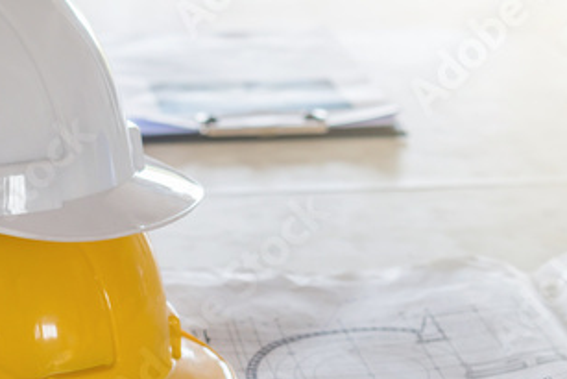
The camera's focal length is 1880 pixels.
Input: Actual length of the clipboard clip, please. Use a full sentence.
Output: Taking its longest dimension, the clipboard clip measures about 0.11 metres.
Input: Depth reading at the clipboard clip? Use a full sentence.
Output: The depth of the clipboard clip is 1.67 metres.
